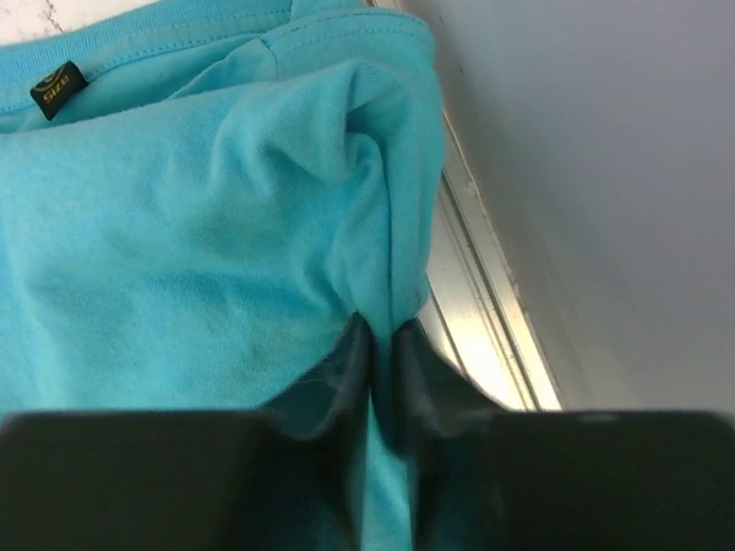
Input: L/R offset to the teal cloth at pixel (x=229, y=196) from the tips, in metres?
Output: Left 0.043 m.
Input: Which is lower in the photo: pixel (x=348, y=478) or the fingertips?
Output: Pixel (x=348, y=478).
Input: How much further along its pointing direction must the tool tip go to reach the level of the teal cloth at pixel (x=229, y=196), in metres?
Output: 0.019 m.
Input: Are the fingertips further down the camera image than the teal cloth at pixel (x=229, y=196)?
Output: Yes.
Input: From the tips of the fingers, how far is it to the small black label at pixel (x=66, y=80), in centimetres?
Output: 12.5 cm.
